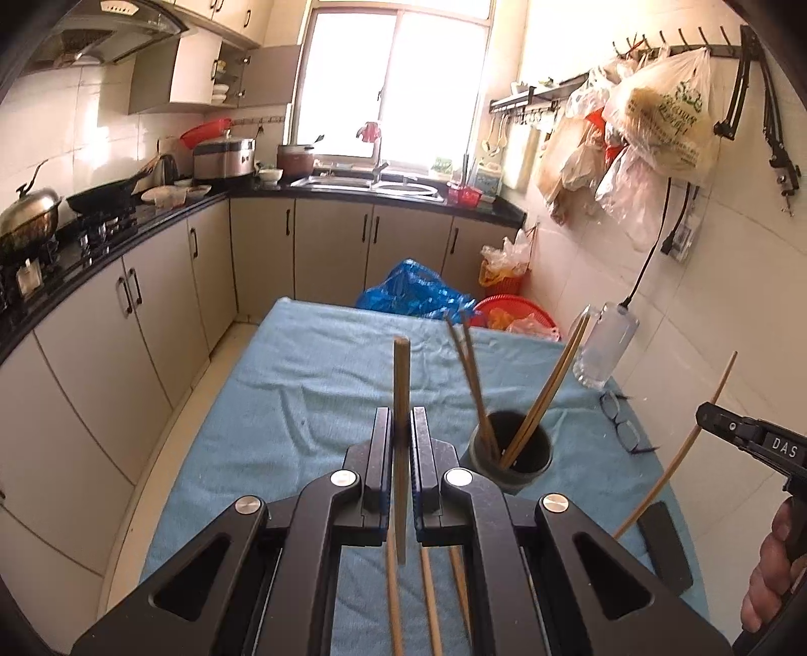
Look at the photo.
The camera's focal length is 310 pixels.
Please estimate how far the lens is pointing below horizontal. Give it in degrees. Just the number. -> 33
